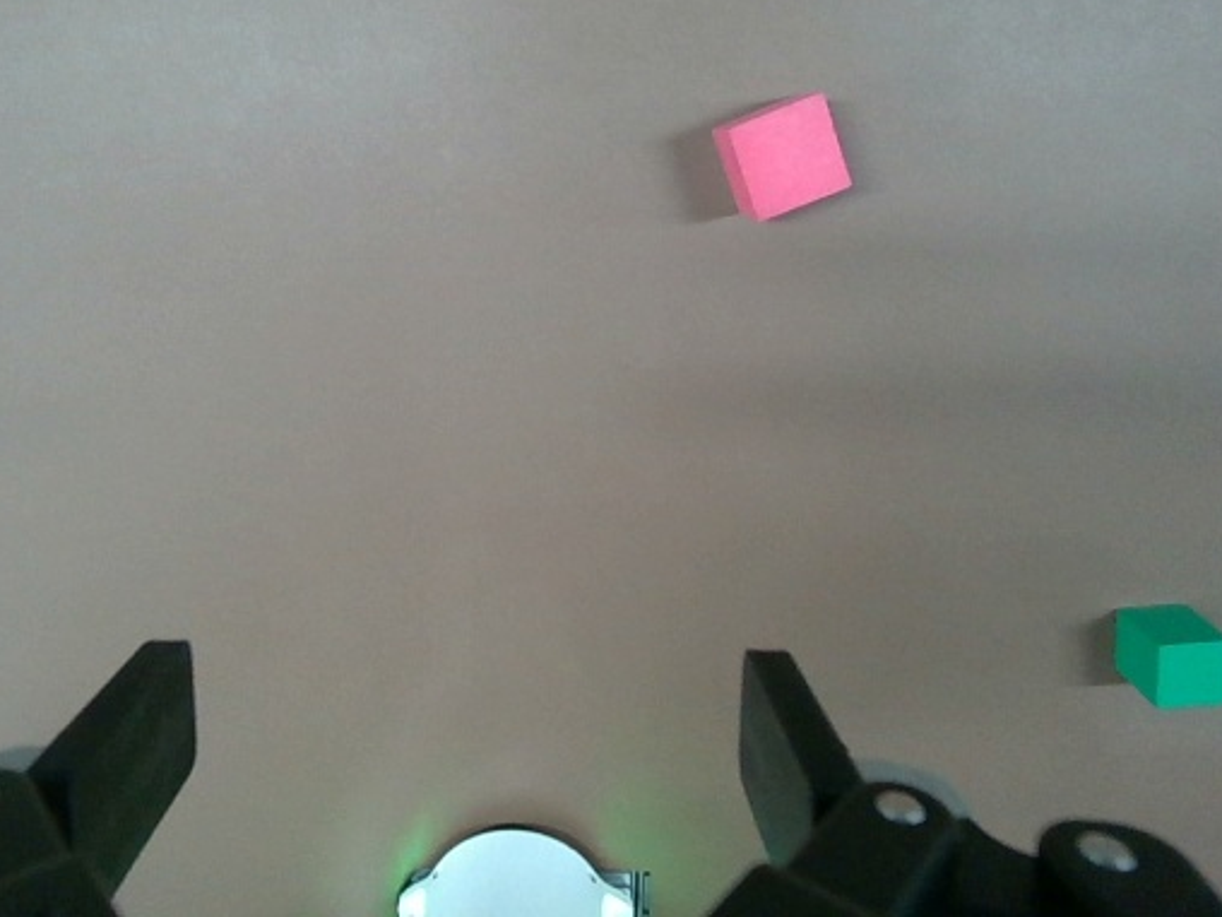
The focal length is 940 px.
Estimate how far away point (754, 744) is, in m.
0.15
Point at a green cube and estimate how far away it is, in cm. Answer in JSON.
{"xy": [1175, 653], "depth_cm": 62.9}
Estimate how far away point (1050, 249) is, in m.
0.62
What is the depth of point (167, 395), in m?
0.67
